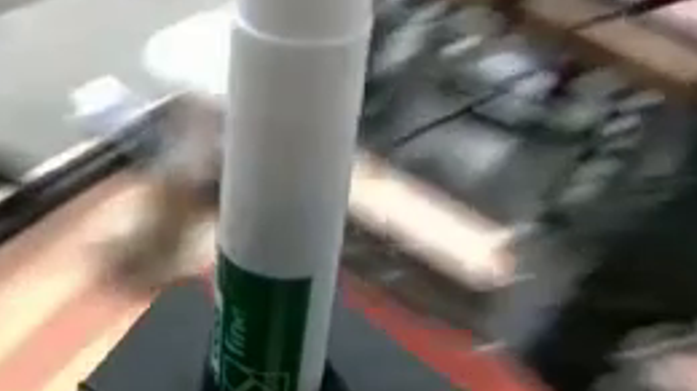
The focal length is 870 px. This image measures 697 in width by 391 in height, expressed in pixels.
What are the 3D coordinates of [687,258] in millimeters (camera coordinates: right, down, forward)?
(207, 39, 593)

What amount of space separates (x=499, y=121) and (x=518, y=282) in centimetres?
181.9

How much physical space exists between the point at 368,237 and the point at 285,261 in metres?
0.66

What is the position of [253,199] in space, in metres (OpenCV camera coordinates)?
(-0.008, 0.000, 0.069)

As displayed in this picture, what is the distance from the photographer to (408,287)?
0.70m

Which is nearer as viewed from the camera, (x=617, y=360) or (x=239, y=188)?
(x=239, y=188)

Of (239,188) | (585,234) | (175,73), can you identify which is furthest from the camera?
(585,234)

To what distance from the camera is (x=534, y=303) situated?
727 mm

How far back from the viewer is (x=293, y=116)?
64 mm

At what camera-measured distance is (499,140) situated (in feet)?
8.30

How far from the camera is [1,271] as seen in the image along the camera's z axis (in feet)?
1.79

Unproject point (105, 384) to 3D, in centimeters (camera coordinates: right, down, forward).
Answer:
(-2.1, 1.6, 7.3)

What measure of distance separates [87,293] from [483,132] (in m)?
2.07

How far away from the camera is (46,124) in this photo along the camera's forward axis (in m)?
2.28

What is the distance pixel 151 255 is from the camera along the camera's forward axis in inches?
23.37

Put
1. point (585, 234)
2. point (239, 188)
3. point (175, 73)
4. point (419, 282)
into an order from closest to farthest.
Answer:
point (239, 188), point (175, 73), point (585, 234), point (419, 282)

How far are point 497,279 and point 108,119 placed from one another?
0.35 metres

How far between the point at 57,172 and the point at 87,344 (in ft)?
0.52

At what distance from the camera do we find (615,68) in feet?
5.14

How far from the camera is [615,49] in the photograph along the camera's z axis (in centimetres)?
156.5

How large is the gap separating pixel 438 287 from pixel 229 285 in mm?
652

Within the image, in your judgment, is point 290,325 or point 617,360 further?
point 617,360
